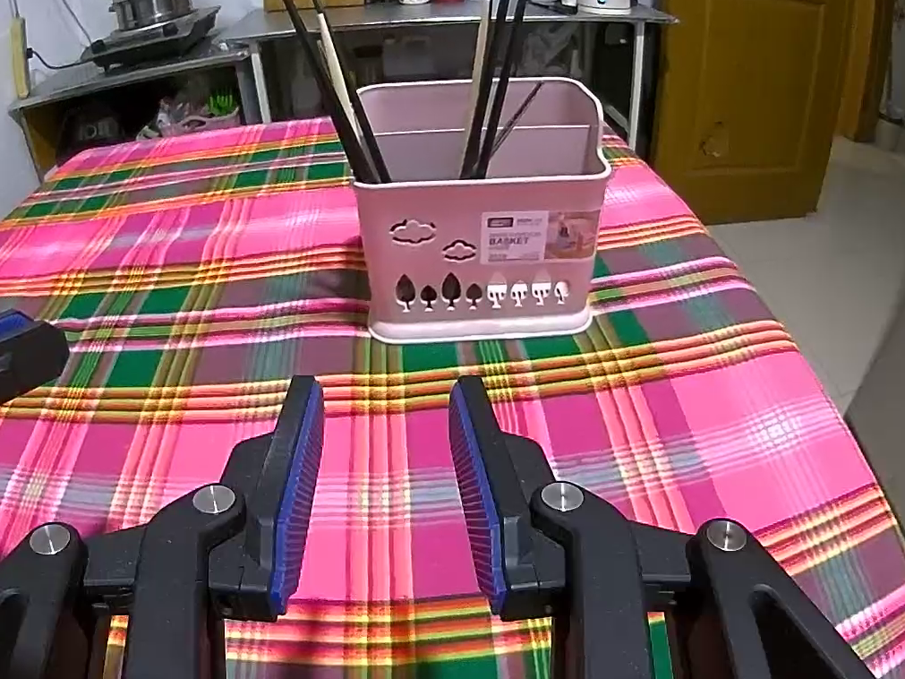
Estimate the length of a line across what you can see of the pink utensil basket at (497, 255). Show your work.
True size ≈ 13.9 cm
Opposite edges: (359, 215), (603, 203)
Apparent size = √((603 - 359)² + (215 - 203)²) = 244 px
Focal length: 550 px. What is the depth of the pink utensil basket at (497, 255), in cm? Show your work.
Depth = focal length × true size / apparent size = 550 × 13.9 / 244 = 31.3 cm
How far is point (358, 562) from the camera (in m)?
0.227
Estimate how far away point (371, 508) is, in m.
0.252
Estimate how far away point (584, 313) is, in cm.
34.3
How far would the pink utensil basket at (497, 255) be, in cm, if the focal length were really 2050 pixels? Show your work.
Depth = focal length × true size / apparent size = 2050 × 13.9 / 244 = 116.8 cm
